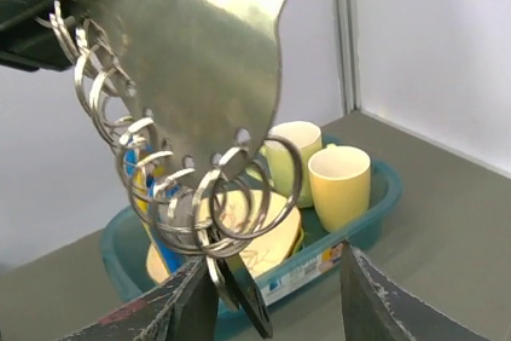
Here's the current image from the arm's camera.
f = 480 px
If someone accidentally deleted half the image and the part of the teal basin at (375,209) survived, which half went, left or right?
left

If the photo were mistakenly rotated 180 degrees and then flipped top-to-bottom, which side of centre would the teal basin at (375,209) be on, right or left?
left

